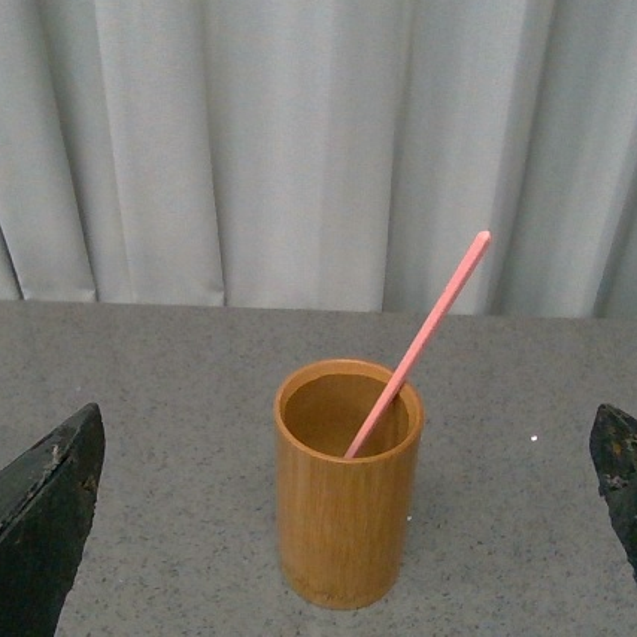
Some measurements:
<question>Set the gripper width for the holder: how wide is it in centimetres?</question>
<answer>Around 7 centimeters.</answer>
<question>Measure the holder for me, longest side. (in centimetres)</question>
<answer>Around 15 centimeters.</answer>
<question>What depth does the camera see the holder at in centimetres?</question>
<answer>Around 31 centimeters.</answer>
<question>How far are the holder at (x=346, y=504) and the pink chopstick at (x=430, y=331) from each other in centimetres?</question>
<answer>Around 10 centimeters.</answer>
